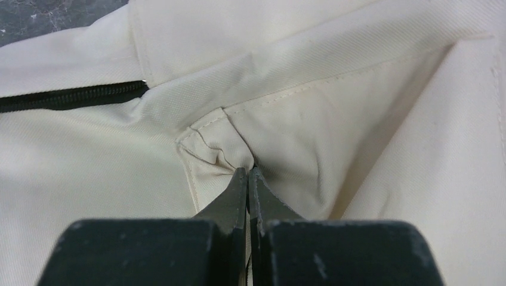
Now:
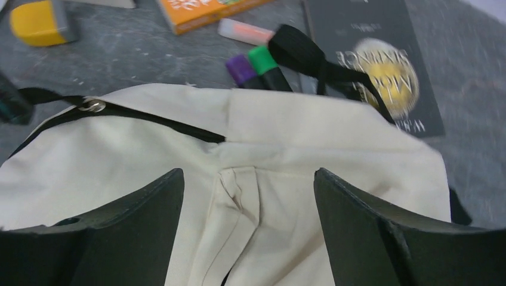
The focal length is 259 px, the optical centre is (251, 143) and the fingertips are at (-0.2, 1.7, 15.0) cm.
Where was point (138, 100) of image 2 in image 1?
out of view
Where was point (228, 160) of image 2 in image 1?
[173, 117]
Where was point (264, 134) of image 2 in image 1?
[204, 49]
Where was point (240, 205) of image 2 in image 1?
[231, 166]
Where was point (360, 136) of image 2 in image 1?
out of view
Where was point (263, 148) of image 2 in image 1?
[215, 72]
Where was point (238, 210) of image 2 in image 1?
[230, 173]
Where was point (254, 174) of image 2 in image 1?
[226, 119]
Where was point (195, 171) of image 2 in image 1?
[140, 154]
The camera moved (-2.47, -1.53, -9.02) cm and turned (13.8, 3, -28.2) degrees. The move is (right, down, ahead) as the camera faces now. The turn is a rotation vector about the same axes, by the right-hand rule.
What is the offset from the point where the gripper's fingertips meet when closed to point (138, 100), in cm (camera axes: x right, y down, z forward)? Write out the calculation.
Match in image 1: out of view, so can't triangulate
Estimated depth ≈ 21.4 cm
Right of the camera = (x − centre x) × depth / focal length = (138 − 251) × 21.4 / 259 = -9.3 cm
Down from the camera = (y − centre y) × depth / focal length = (100 − 143) × 21.4 / 259 = -3.6 cm
Offset = (right, down, depth) − fingertips = (-9.3, -3.6, 21.4) − (-0.2, 1.7, 15.0) = (-9.1, -5.3, 6.4) cm
Would the fingertips close on that exact spot? no
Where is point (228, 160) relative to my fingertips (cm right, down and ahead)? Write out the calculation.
Match in image 1: (173, 117)
Lens distortion: small
Without the rotation = (173, 117) rotated by (-13.8, -3, 28.2) degrees = (166, 140)
Shift in x = 166 − 228 = -62 px
Pixels from centre = 166 − 251 = -85 px
Depth = (focal length × move right − pixels from centre × move ahead) / shift = (259 × (-2.47) − (-85) × (-9.02)) / (-62) = (-639.73 − 766.7) / (-62) = -1406.43 / (-62) = 22.7 cm
Right of the camera = (x − centre x) × depth / focal length = (228 − 251) × 22.7 / 259 = -2.0 cm
Down from the camera = (y − centre y) × depth / focal length = (160 − 143) × 22.7 / 259 = 1.5 cm
Offset = (right, down, depth) − fingertips = (-2.0, 1.5, 22.7) − (-0.2, 1.7, 15.0) = (-1.8, -0.2, 7.7) cm
Would the fingertips close on that exact spot? no
